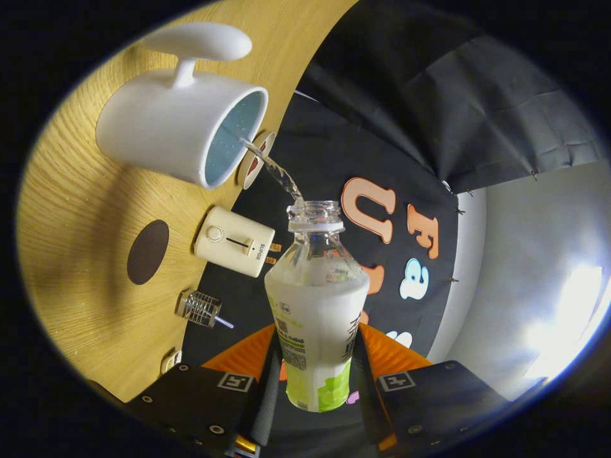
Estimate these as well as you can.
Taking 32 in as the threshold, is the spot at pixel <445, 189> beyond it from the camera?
Yes
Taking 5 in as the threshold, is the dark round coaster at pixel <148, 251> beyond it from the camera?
Yes
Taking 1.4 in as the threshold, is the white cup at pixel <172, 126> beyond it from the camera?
Yes
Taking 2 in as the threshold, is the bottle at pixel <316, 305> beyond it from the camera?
Yes
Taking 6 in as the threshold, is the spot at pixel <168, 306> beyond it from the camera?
Yes
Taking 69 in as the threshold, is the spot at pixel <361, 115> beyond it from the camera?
No
